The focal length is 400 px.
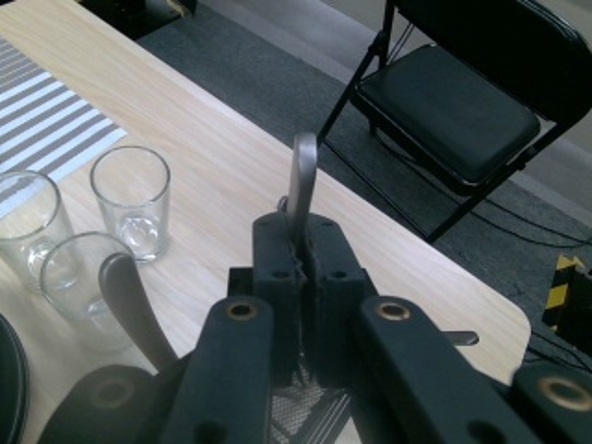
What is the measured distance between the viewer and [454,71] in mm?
1129

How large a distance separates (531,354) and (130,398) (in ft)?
4.77

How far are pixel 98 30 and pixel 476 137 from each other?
846mm

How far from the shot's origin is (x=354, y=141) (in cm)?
155.1

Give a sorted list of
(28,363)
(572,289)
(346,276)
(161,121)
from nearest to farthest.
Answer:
(346,276) → (28,363) → (161,121) → (572,289)

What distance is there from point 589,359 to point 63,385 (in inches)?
58.08

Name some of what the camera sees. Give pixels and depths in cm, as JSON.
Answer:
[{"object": "utensil", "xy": [304, 174], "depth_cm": 9.0}]

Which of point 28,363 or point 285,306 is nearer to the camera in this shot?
point 285,306

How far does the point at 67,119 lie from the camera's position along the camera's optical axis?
456 millimetres

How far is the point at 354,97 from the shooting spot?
1.05 metres

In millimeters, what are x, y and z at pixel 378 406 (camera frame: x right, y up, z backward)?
(14, -31, -69)

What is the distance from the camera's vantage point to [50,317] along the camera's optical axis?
0.34 m

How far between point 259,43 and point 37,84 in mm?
1412

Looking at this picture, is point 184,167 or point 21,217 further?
point 184,167

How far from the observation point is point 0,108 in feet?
1.44

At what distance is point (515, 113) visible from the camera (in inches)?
42.83

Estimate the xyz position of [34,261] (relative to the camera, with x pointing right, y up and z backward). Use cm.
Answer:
(-20.5, -3.1, -29.6)

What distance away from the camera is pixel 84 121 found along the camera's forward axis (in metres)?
0.46
